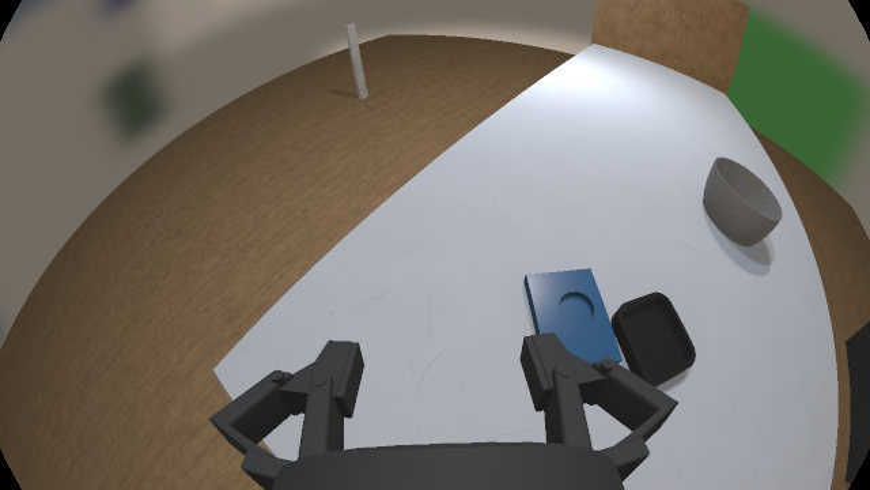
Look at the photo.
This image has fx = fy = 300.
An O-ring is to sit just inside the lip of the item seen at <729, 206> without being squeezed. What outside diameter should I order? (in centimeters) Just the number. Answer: 11.3
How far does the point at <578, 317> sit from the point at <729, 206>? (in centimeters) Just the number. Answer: 24.7
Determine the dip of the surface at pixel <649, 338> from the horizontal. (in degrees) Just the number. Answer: 0
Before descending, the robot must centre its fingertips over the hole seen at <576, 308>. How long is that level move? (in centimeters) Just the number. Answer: 11.3
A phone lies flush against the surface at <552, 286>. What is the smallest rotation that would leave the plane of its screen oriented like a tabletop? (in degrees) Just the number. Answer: 0
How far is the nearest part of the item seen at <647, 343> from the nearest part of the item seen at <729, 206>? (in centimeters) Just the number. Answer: 16.8
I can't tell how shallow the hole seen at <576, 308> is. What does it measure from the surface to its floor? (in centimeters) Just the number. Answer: 0.5
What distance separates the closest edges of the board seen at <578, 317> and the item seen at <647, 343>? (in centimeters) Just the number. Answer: 0.5
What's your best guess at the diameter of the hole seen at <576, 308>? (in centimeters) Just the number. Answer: 2.9
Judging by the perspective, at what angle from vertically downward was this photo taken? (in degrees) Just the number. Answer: 41
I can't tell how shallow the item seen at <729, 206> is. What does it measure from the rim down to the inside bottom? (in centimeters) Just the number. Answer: 5.1
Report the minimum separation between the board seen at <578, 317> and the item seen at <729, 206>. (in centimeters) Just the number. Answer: 21.4
